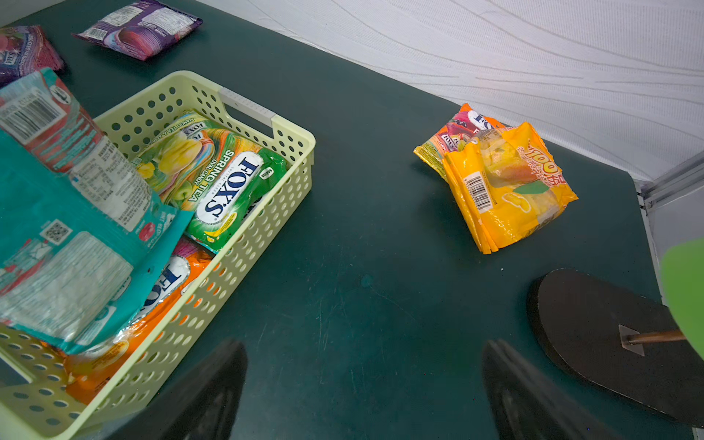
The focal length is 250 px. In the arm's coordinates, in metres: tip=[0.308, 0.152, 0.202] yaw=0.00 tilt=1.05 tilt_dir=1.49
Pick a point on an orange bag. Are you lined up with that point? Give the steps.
Orange bag: pixel (91, 367)
Where the gripper would land if it went straight down: (334, 376)
Error right in the image ≈ -0.201 m
Error up in the image ≈ 0.002 m
Image right, in the arm's axes = (cos(yaw), sin(yaw)) = (cos(0.00), sin(0.00)) = (1.000, 0.000)
Image up, in the arm's axes = (-sin(yaw), cos(yaw)) = (0.000, 1.000)
Move = error right × image right + error up × image up = -0.201 × (1.000, 0.000) + 0.002 × (0.000, 1.000) = (-0.201, 0.002) m
New position = tip + move = (0.308, 0.152) + (-0.201, 0.002) = (0.107, 0.154) m
Length of the move = √((-0.201)² + 0.002²) = 0.201 m
Lined up (within 0.02 m)? 0.201 ≥ 0.02, so no
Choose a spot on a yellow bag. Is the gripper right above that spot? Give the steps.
Yellow bag: pixel (512, 191)
Where the gripper would land if it went straight down: (334, 376)
Error right in the image ≈ 0.216 m
Error up in the image ≈ 0.193 m
Image right, in the arm's axes = (cos(yaw), sin(yaw)) = (cos(0.00), sin(0.00)) = (1.000, 0.000)
Image up, in the arm's axes = (-sin(yaw), cos(yaw)) = (0.000, 1.000)
Move = error right × image right + error up × image up = 0.216 × (1.000, 0.000) + 0.193 × (0.000, 1.000) = (0.216, 0.193) m
New position = tip + move = (0.308, 0.152) + (0.216, 0.193) = (0.524, 0.345) m
Length of the move = √(0.216² + 0.193²) = 0.290 m
Lined up (within 0.02 m)? 0.290 ≥ 0.02, so no
